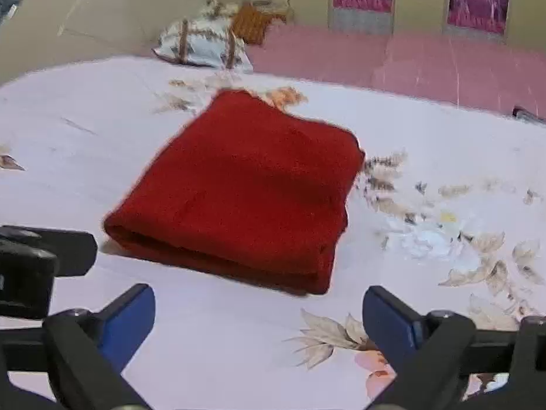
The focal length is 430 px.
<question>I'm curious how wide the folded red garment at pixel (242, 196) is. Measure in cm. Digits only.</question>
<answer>21.0</answer>
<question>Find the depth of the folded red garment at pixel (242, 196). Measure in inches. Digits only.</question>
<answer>16.2</answer>
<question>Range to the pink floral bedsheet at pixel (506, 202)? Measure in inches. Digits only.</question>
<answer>18.0</answer>
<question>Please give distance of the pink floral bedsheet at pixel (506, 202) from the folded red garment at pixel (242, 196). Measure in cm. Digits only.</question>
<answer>31.2</answer>
